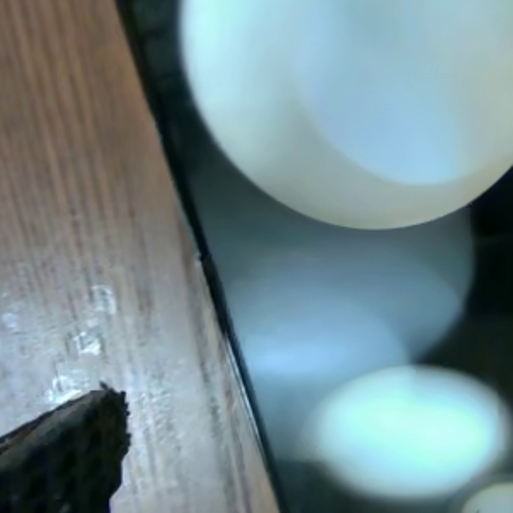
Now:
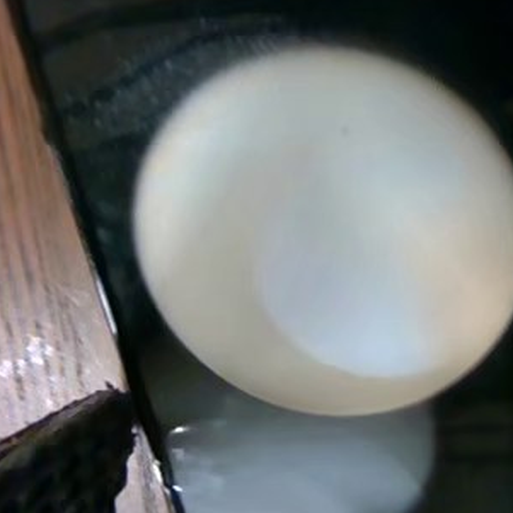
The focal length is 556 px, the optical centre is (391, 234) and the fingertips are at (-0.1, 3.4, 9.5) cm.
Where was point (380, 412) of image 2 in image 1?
[421, 223]
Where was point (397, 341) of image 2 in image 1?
[436, 145]
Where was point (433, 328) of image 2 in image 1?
[471, 127]
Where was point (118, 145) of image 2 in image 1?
out of view
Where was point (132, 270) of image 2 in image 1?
[180, 85]
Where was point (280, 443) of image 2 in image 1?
[327, 264]
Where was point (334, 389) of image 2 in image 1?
[376, 199]
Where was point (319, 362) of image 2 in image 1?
[360, 169]
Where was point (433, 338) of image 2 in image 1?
[471, 138]
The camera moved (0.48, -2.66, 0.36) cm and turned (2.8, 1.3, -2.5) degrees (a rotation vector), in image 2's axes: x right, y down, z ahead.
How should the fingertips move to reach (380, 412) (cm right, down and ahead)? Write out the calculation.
In image 1: (421, 223)
Lens distortion: small
Without the rotation = (421, 223) rotated by (-2.8, -1.3, 2.5) degrees = (408, 251)
Disparity in y = 251 − 412 = -161 px
Pixels from centre = 251 − 234 = 17 px
Depth = (focal length × move down − pixels from centre × move ahead) / disparity = (556 × (-2.66) − 17 × 0.36) / (-161) = (-1478.96 − 6.12) / (-161) = -1485.08 / (-161) = 9.2 cm
Right of the camera = (x − centre x) × depth / focal length = (380 − 391) × 9.2 / 556 = -0.2 cm
Down from the camera = (y − centre y) × depth / focal length = (412 − 234) × 9.2 / 556 = 2.9 cm
Offset = (right, down, depth) − fingertips = (-0.2, 2.9, 9.2) − (-0.1, 3.4, 9.5) = (-0.1, -0.5, -0.3) cm
Between the fingers? yes
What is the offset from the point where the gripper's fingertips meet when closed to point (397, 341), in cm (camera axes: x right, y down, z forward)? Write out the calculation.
In image 1: (436, 145)
Lens distortion: small
Without the rotation = (436, 145) rotated by (-2.8, -1.3, 2.5) degrees = (426, 175)
Disparity in y = 175 − 341 = -166 px
Pixels from centre = 175 − 234 = -59 px
Depth = (focal length × move down − pixels from centre × move ahead) / disparity = (556 × (-2.66) − (-59) × 0.36) / (-166) = (-1478.96 − (-21.24)) / (-166) = -1457.72 / (-166) = 8.8 cm
Right of the camera = (x − centre x) × depth / focal length = (397 − 391) × 8.8 / 556 = 0.1 cm
Down from the camera = (y − centre y) × depth / focal length = (341 − 234) × 8.8 / 556 = 1.7 cm
Offset = (right, down, depth) − fingertips = (0.1, 1.7, 8.8) − (-0.1, 3.4, 9.5) = (0.2, -1.7, -0.7) cm
Between the fingers? no
